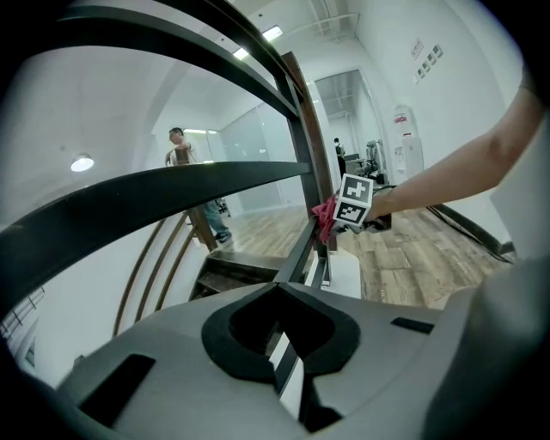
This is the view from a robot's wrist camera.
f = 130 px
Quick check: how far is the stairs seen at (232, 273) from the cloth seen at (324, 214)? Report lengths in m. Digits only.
1.24

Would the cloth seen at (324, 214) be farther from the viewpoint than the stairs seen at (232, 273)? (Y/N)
N

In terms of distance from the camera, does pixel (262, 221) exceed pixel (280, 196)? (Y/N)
N

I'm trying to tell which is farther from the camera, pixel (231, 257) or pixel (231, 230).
pixel (231, 230)

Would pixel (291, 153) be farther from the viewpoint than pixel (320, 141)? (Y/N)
Y

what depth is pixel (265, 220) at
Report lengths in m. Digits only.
2.35

